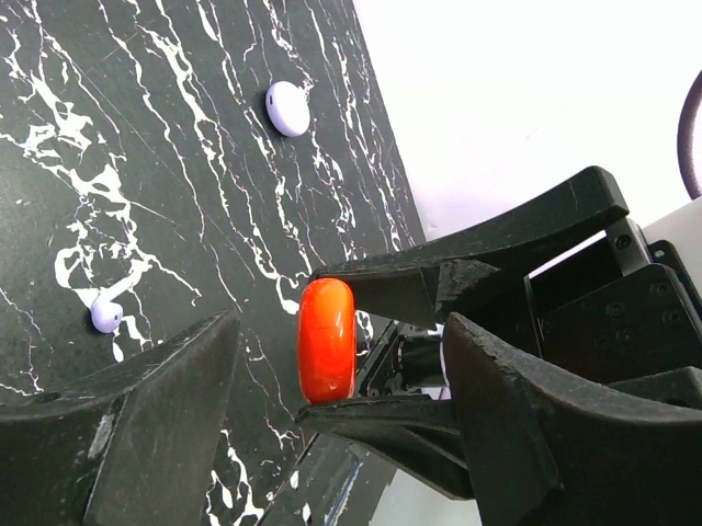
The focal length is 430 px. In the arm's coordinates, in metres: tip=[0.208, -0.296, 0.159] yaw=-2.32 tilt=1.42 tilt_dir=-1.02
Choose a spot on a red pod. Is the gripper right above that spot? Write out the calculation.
Red pod: pixel (327, 311)
Spot straight below the gripper: (337, 320)
Offset right in the picture ≈ -0.004 m
Offset up in the picture ≈ 0.003 m
Picture right, in the arm's axes = (cos(yaw), sin(yaw)) = (cos(-2.32), sin(-2.32)) = (-0.681, -0.732)
Picture up, in the arm's axes = (-sin(yaw), cos(yaw)) = (0.732, -0.681)
Move = offset right * picture right + offset up * picture up = -0.004 * (-0.681, -0.732) + 0.003 * (0.732, -0.681) = (0.005, 0.001) m
Goal = tip + move = (0.208, -0.296) + (0.005, 0.001) = (0.213, -0.295) m
Length of the move = sqrt(0.005^2 + 0.001^2) = 0.005 m
Lined up (within 0.02 m)? 0.005 < 0.02, so yes
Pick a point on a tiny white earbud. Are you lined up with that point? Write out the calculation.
Tiny white earbud: pixel (105, 312)
Spot straight below the gripper: (337, 320)
Offset right in the picture ≈ -0.005 m
Offset up in the picture ≈ 0.020 m
Picture right, in the arm's axes = (cos(yaw), sin(yaw)) = (cos(-2.32), sin(-2.32)) = (-0.681, -0.732)
Picture up, in the arm's axes = (-sin(yaw), cos(yaw)) = (0.732, -0.681)
Move = offset right * picture right + offset up * picture up = -0.005 * (-0.681, -0.732) + 0.020 * (0.732, -0.681) = (0.018, -0.010) m
Goal = tip + move = (0.208, -0.296) + (0.018, -0.010) = (0.226, -0.306) m
Length of the move = sqrt(0.018^2 + (-0.010)^2) = 0.021 m
Lined up (within 0.02 m)? 0.021 >= 0.02, so no
